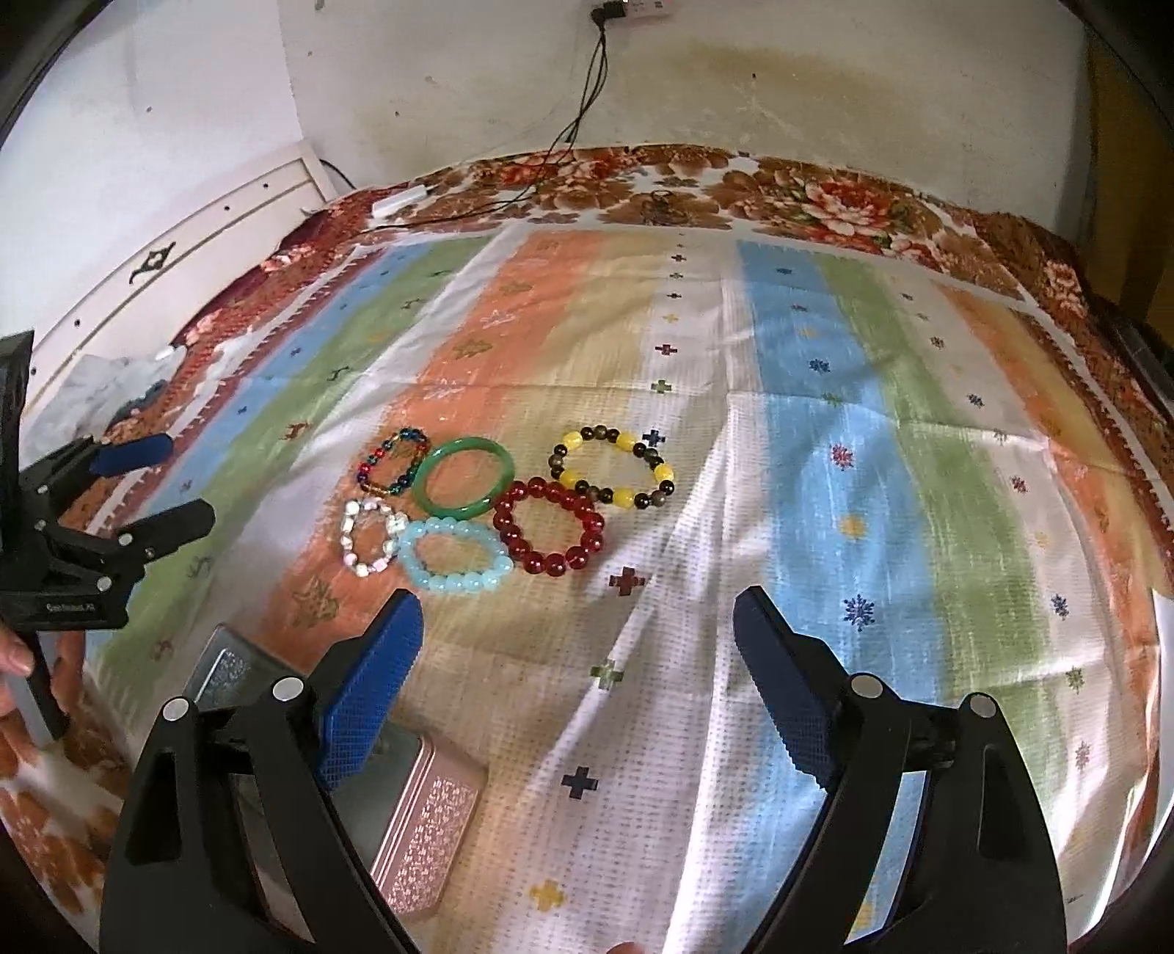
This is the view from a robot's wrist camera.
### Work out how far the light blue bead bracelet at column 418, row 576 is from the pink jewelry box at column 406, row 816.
About 15.8 centimetres

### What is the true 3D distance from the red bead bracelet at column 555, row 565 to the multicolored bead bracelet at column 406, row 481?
About 13.7 centimetres

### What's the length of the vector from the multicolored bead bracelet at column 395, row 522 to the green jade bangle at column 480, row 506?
About 6.0 centimetres

